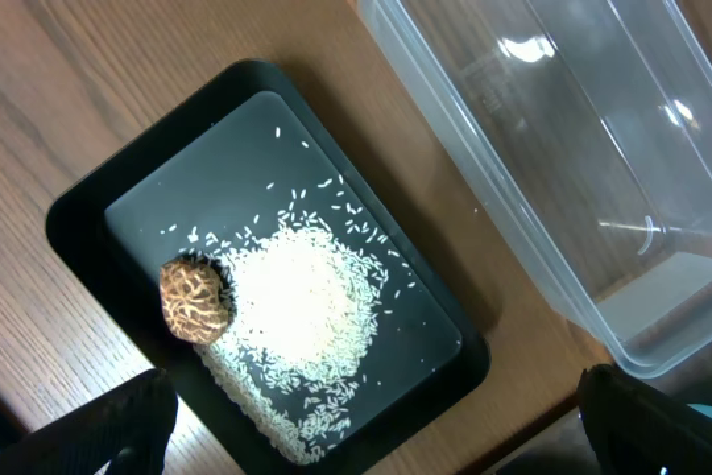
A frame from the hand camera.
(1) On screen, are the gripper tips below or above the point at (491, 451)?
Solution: Above.
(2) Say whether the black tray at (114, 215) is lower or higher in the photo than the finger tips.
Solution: Higher.
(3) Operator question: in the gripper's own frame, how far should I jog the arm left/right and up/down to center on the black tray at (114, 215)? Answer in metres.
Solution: Left by 0.195 metres, down by 0.050 metres.
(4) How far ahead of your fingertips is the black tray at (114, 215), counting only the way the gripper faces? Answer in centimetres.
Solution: ~21.7 centimetres.
